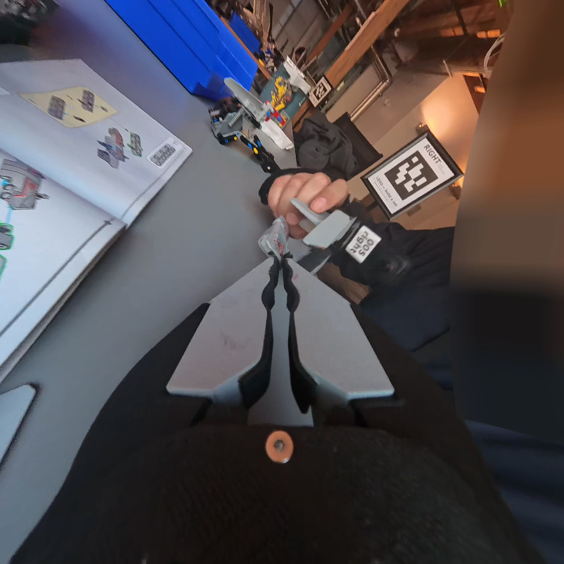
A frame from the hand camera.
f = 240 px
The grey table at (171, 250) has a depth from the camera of 19.4 cm.
